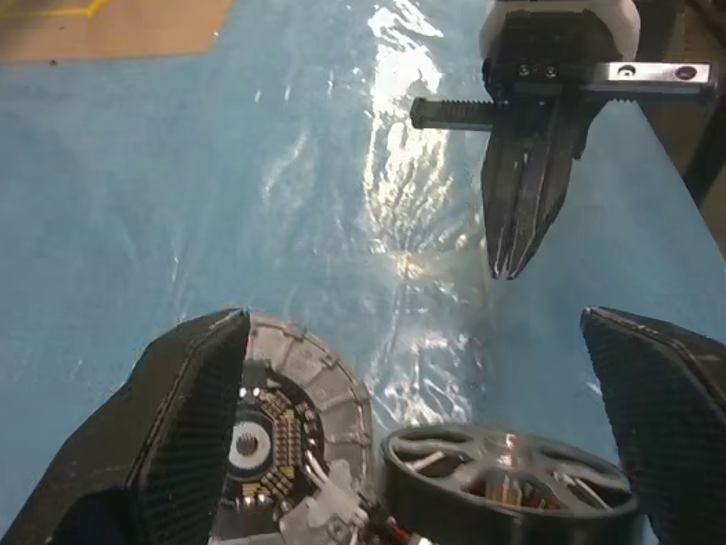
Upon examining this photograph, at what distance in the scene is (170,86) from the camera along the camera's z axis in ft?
1.498

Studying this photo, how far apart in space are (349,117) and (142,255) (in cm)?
17.8

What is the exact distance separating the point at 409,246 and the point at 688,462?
24.7 cm

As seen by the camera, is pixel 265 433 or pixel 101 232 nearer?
pixel 265 433

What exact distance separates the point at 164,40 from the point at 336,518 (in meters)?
0.482

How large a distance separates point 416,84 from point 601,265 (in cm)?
21.0

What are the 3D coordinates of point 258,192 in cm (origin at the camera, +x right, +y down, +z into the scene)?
(-6.8, -5.2, 35.7)

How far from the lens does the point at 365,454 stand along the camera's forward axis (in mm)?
193

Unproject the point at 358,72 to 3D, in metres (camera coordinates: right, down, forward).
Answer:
(-0.004, -0.164, 0.446)

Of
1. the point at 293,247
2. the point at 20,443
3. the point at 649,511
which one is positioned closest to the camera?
the point at 649,511

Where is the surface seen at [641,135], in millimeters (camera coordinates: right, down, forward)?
(192, -94, 376)

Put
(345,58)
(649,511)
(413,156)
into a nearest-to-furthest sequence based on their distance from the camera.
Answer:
(649,511) → (413,156) → (345,58)

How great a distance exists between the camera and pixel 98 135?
41.7cm

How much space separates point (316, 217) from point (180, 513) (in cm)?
27.4

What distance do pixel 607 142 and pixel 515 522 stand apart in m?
0.317

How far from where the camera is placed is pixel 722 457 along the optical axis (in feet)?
0.219

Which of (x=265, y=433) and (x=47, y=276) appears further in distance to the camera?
(x=47, y=276)

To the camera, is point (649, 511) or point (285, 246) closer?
point (649, 511)

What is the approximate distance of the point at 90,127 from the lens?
425 millimetres

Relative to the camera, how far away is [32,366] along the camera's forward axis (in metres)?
0.283

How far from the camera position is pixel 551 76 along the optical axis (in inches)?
8.10

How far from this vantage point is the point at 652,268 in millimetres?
298

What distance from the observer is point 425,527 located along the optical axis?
14.2 cm
